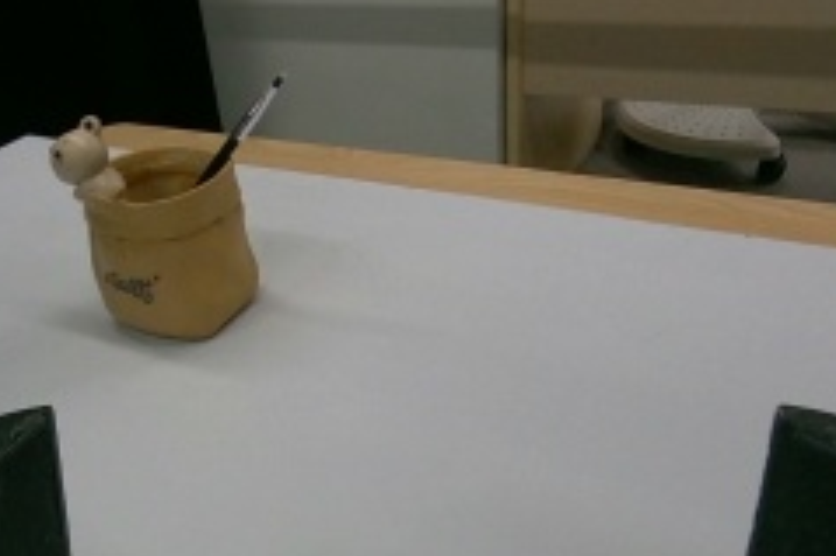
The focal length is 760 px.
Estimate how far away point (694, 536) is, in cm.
25.3
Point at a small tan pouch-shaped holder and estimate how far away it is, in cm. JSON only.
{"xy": [173, 250], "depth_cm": 35.6}
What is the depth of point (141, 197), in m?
0.394
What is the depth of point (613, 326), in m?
0.355
